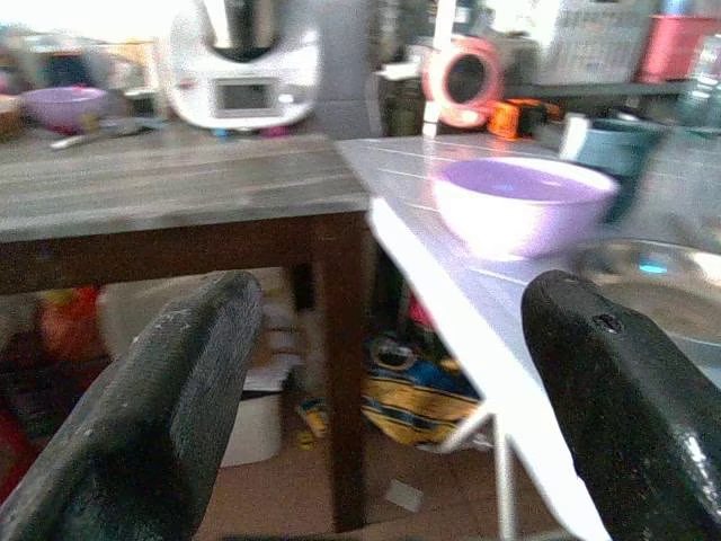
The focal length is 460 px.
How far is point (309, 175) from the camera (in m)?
0.628
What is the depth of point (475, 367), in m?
0.313
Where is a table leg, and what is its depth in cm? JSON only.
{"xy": [339, 231], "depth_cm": 57.8}
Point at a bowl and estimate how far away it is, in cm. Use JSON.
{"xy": [512, 207], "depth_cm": 33.6}
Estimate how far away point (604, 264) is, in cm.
33.7
